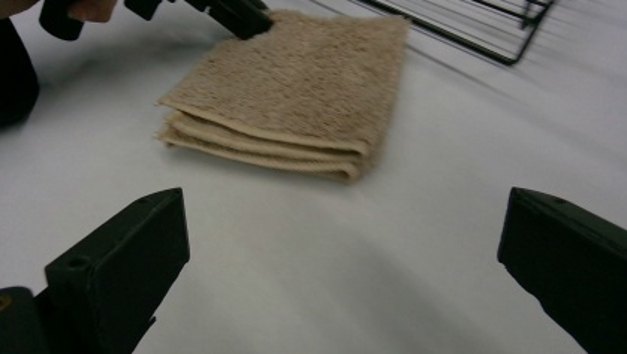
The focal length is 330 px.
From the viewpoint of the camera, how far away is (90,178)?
18.8cm

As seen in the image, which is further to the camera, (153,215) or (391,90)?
(391,90)

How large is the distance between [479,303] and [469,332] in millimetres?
13

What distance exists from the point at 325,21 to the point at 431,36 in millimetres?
78

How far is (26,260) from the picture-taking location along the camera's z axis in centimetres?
16.2

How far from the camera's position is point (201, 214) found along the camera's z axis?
6.66 inches

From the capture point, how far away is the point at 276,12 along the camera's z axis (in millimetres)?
234

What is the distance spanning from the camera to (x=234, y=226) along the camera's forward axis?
16.4cm

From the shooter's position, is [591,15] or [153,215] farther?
[591,15]

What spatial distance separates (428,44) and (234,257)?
0.639 ft

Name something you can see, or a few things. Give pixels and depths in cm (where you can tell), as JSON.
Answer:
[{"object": "folded beige towel", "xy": [295, 93], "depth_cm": 18.9}, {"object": "black wire rack", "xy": [475, 26]}]

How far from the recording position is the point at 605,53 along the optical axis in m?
0.21

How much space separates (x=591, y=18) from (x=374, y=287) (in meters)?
0.25

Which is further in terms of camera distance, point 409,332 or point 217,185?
point 217,185

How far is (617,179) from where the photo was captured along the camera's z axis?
16.2cm

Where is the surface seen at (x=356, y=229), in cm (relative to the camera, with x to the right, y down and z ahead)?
(2.1, 2.5, 15.8)

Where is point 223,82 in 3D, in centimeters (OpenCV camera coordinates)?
(-5.6, -5.8, 20.1)

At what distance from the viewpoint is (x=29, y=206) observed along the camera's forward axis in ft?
0.59
